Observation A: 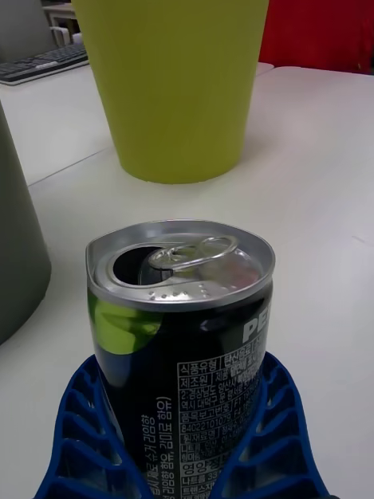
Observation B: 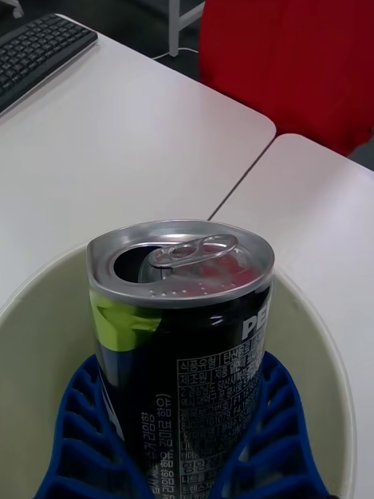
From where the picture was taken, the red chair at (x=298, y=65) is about 511 millimetres away.
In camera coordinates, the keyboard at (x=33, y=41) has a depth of 625 millimetres.
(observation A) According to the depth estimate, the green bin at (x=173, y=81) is 278 millimetres from the camera.
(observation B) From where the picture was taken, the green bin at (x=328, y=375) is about 175 millimetres away.
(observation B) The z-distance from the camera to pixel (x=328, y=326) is 414 millimetres.
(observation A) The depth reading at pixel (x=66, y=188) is 363 millimetres.
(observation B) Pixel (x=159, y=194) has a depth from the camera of 501 millimetres.
